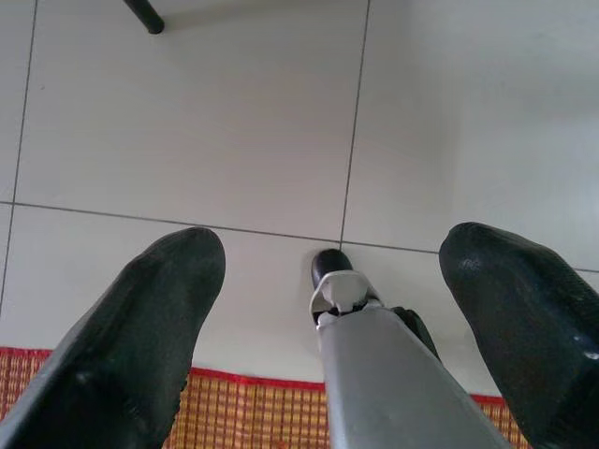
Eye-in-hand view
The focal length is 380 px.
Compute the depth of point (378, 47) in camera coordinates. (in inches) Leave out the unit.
25

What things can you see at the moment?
I can see a tiled floor, part of a woven mat, a silver-grey bar with black parts at its end, the black tip of something at the top, and two dark gripper fingers.

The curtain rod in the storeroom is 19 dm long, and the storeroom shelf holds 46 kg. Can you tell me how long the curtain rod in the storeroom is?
The curtain rod in the storeroom is 19 dm long.

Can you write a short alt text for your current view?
A view down past two dark gripper fingers to a grey bar, a pale tiled floor and the edge of a woven mat.

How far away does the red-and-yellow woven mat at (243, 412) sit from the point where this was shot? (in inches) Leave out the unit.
24

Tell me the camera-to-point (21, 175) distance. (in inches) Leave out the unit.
26

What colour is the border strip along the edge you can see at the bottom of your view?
The border strip is red.

